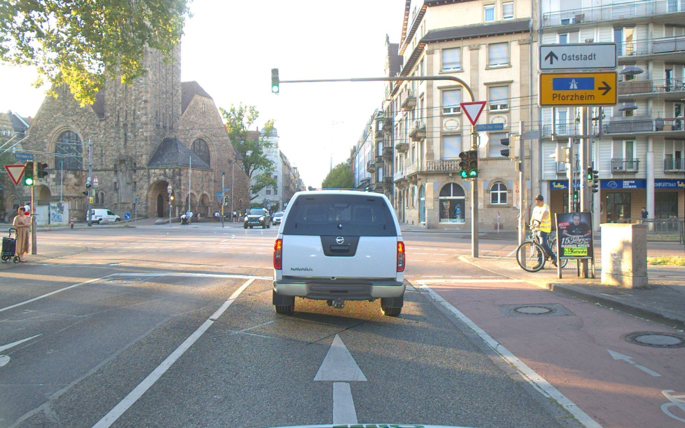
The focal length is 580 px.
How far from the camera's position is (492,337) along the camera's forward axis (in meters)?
7.10

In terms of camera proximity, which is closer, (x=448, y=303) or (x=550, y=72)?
(x=448, y=303)

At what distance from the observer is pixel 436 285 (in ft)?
38.1

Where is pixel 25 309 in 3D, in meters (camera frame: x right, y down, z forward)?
(-5.10, 1.50, 9.11)

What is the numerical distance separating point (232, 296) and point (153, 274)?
4.36 m

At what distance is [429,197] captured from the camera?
49530 mm

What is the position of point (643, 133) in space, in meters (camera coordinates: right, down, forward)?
(22.12, -5.52, 43.10)

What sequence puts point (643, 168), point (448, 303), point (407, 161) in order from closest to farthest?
point (448, 303)
point (643, 168)
point (407, 161)

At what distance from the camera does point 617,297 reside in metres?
8.62

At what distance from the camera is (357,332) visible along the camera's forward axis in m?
7.26

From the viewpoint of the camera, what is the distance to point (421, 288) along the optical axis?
37.3 feet

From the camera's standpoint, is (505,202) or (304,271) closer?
(304,271)

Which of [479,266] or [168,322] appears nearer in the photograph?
[168,322]

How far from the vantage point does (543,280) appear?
434 inches

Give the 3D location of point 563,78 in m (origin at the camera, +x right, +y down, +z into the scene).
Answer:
(4.21, -2.46, 11.28)

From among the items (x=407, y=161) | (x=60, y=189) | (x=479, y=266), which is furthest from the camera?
(x=60, y=189)

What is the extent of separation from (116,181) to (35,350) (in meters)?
75.2

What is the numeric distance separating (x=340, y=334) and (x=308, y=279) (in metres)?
0.76

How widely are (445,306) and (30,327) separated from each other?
19.7 ft

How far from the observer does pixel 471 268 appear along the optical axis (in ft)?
47.9

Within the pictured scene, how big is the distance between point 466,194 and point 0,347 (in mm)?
44177

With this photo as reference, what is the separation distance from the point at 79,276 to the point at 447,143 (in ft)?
128

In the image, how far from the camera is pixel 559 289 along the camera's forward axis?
10232 mm
